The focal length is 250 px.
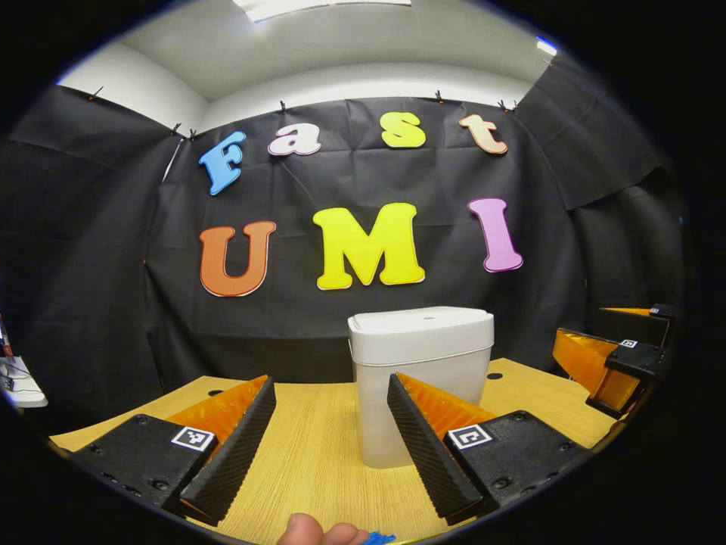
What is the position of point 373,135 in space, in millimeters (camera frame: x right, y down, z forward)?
(59, -605, 806)

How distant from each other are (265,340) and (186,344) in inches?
12.29

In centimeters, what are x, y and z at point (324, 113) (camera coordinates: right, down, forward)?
(-14.5, -79.6, 83.8)

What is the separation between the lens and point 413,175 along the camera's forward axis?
2.576ft

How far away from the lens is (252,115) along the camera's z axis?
2.810 feet

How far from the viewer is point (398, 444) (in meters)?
0.25

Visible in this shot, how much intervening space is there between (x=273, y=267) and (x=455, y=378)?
61.3 cm

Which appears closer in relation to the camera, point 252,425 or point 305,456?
point 252,425

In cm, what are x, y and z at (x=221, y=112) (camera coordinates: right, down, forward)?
(-73.2, -102.1, 86.9)

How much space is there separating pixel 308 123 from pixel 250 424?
110.4cm

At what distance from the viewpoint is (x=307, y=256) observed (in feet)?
2.34

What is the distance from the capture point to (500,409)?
38.9 cm

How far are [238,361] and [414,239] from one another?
701 mm

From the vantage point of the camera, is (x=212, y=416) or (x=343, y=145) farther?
(x=343, y=145)

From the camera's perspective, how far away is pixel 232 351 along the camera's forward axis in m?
0.63

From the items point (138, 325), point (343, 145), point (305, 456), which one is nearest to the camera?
point (305, 456)

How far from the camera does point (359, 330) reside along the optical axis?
268 millimetres

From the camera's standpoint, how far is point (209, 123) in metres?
0.85

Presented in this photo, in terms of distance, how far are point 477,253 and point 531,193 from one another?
1.390 ft

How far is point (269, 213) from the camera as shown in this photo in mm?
747

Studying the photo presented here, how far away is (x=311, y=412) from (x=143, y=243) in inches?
34.70

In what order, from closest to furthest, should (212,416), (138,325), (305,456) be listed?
(212,416) → (305,456) → (138,325)
